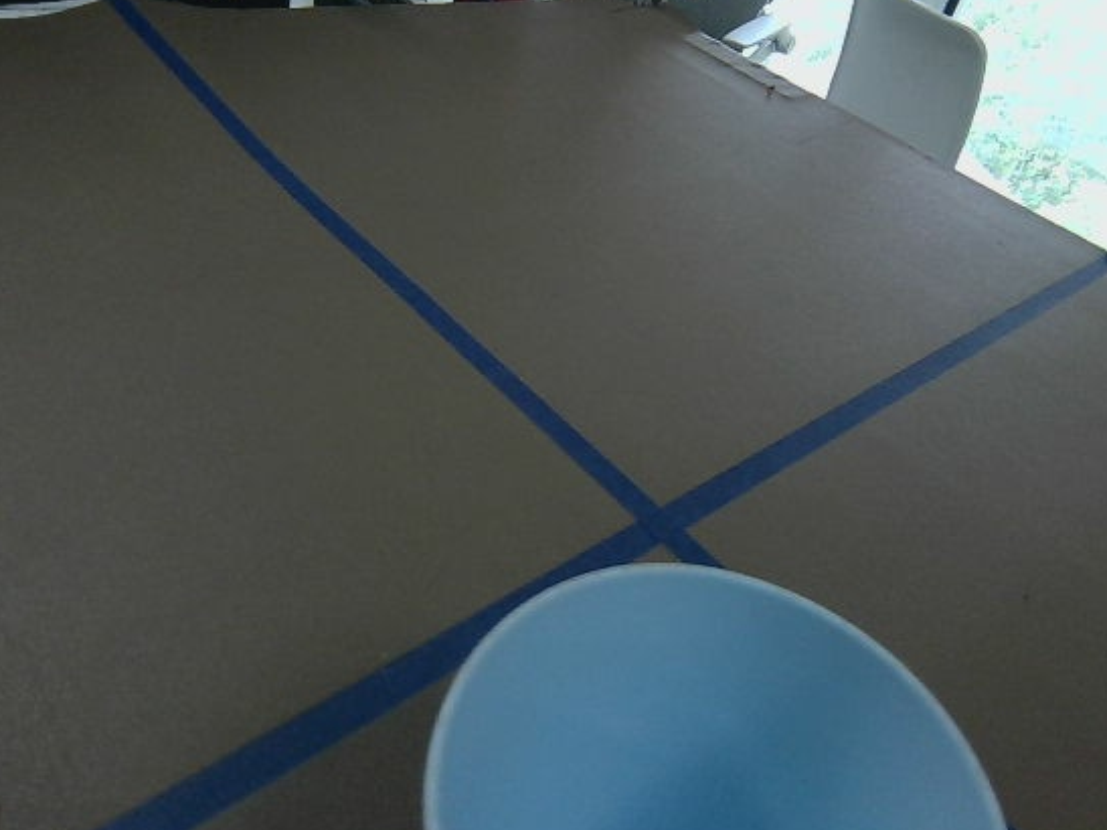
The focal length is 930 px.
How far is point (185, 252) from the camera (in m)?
0.331
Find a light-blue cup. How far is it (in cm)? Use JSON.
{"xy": [664, 703], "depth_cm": 16.4}
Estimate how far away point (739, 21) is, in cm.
176.7
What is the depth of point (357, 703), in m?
0.211
